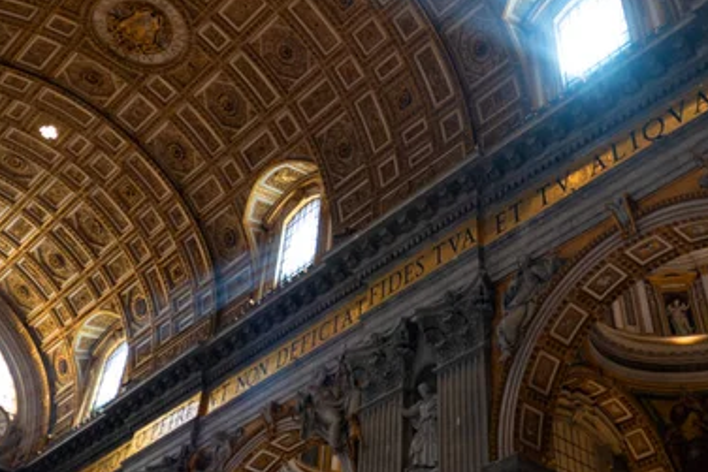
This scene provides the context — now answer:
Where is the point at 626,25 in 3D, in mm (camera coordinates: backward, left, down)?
(-12262, -3818, -2962)

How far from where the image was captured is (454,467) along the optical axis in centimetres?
1053

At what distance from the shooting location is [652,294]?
15802mm

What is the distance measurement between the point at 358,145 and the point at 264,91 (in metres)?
2.39

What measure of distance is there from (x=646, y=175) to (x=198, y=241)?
10903mm

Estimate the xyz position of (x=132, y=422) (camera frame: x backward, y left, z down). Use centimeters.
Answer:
(-1836, 437, 369)

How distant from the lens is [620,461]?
1434cm

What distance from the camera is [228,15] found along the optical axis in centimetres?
1652

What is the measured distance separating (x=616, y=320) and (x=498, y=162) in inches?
175

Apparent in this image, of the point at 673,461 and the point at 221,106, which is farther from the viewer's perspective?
the point at 221,106

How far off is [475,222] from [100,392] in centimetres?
1259

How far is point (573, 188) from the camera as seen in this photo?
37.0 feet

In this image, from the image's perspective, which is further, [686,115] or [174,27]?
[174,27]

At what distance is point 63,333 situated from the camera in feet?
74.6

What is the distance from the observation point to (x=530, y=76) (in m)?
13.4

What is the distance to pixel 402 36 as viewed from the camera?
1498 cm

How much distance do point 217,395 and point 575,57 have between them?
8643mm

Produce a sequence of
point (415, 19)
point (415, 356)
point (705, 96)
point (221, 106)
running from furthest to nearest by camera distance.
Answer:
point (221, 106) > point (415, 19) > point (415, 356) > point (705, 96)

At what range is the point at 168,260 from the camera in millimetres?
19695

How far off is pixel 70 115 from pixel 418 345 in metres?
10.3

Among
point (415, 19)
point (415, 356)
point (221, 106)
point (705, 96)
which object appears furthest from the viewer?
point (221, 106)

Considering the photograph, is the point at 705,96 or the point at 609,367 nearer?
the point at 705,96

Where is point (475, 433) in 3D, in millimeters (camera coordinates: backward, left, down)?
(-10562, -1433, 2325)
